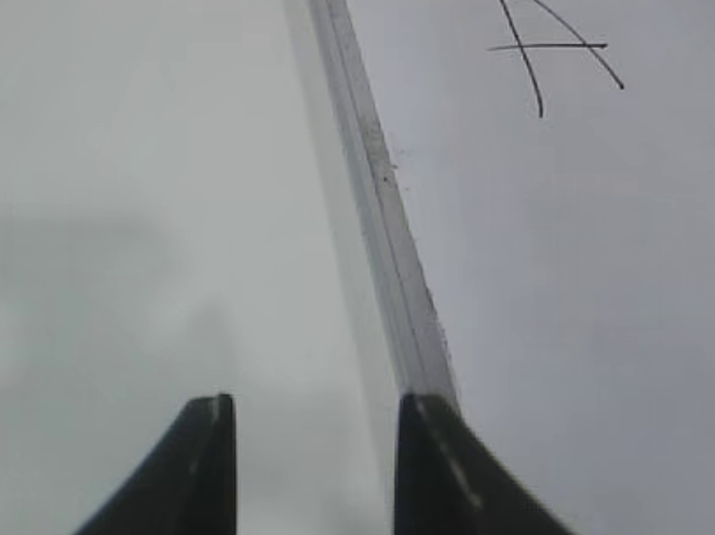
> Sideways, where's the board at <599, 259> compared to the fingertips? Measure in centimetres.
Should be 13.7 centimetres right.
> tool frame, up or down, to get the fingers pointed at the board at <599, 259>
You'd move down.
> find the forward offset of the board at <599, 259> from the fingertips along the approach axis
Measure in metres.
Around 0.279 metres to go.
